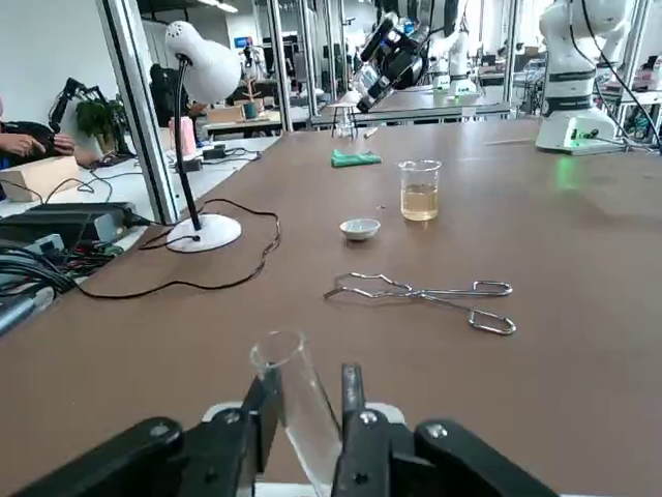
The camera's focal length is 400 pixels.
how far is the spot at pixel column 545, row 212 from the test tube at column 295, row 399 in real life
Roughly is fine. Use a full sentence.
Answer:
The real-world distance between the test tube at column 295, row 399 and the spot at pixel column 545, row 212 is approximately 29 inches.
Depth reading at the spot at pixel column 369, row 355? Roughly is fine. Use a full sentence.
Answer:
The distance between the lens and the spot at pixel column 369, row 355 is 16 inches.
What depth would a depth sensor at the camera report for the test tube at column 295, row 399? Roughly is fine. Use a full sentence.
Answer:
The image puts the test tube at column 295, row 399 at a depth of 5 inches.
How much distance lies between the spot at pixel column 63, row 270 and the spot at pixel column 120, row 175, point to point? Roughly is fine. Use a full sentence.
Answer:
The estimated distance from the spot at pixel column 120, row 175 to the spot at pixel column 63, row 270 is 34 inches.
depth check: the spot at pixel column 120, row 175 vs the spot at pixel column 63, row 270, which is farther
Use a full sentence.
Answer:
Between the spot at pixel column 63, row 270 and the spot at pixel column 120, row 175, the one that lies farther from the camera is the spot at pixel column 120, row 175.
